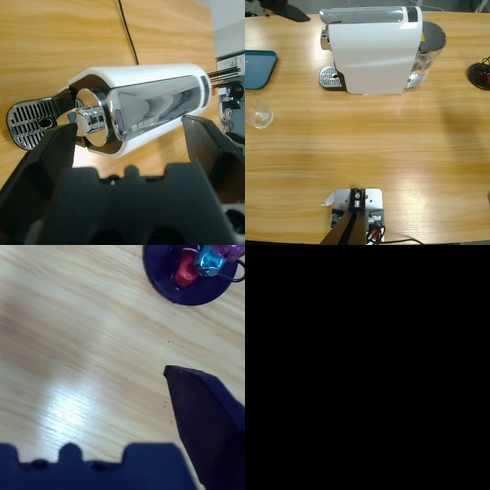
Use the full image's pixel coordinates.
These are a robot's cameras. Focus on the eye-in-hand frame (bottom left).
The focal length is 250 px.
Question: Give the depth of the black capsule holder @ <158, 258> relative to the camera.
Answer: I'd say 295 mm.

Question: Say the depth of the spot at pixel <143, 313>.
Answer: Roughly 299 mm from the viewpoint.

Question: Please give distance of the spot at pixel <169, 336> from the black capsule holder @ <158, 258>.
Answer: About 84 mm apart.

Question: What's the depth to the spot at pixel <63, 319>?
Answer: That's 271 mm.

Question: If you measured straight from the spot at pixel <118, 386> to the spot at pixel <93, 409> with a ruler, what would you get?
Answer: They're about 38 mm apart.

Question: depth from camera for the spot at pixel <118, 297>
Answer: 290 mm or so.

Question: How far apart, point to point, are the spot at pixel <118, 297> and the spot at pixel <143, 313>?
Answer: Somewhere around 34 mm.

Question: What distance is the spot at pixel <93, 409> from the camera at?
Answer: Somewhere near 281 mm.

